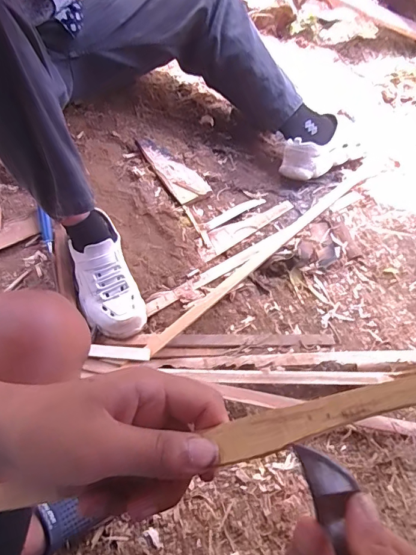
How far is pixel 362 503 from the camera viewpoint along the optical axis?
185mm

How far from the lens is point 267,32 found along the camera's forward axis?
1492 millimetres

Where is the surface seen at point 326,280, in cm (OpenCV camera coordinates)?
(23.1, 0.8, 88.3)

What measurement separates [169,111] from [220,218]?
330 mm

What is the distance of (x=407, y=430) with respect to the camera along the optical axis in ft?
2.405

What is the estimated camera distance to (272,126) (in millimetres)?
1052

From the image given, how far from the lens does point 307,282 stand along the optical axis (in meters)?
0.874

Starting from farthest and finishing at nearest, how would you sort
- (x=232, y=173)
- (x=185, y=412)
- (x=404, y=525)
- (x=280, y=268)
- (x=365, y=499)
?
(x=232, y=173) → (x=280, y=268) → (x=404, y=525) → (x=185, y=412) → (x=365, y=499)

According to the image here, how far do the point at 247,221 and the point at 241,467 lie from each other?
0.506m

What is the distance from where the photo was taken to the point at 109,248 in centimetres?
75.3

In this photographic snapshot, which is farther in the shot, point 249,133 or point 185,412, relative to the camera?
point 249,133

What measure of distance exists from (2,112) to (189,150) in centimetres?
48.1

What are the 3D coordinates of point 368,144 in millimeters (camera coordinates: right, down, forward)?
(393, -331, 1130)

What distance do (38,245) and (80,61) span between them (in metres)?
0.394

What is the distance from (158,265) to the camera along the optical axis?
0.868 metres

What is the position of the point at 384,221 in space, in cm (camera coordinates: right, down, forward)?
(38.3, -12.2, 99.6)

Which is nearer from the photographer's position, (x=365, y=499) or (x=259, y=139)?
(x=365, y=499)

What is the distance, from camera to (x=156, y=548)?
0.611 meters

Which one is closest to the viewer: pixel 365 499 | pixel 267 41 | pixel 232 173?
pixel 365 499

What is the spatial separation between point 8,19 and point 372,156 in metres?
0.900

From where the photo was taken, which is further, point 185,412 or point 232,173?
point 232,173

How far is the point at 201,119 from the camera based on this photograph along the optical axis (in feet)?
3.578

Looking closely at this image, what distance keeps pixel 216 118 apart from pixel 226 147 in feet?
0.343
